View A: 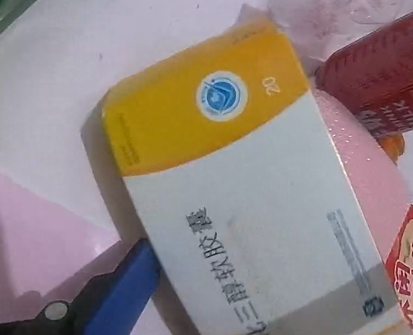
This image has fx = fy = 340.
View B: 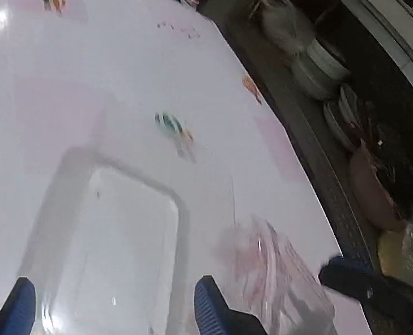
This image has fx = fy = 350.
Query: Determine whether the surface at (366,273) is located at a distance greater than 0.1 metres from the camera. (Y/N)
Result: Y
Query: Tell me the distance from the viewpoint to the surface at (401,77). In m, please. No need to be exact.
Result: 1.08 metres
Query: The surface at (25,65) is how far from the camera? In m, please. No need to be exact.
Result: 0.25 metres
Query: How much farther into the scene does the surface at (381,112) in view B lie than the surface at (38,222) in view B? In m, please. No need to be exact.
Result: 0.92 metres
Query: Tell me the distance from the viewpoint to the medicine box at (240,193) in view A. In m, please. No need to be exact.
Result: 0.10 metres
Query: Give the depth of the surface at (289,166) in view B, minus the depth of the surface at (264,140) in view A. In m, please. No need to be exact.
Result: 0.34 metres
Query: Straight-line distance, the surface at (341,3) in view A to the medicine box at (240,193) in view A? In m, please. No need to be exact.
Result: 0.13 metres
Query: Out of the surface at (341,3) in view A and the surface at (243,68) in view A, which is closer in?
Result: the surface at (243,68) in view A
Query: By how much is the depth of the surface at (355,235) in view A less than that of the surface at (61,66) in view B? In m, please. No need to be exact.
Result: 0.18 metres
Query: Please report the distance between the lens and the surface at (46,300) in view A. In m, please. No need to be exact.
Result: 0.11 metres
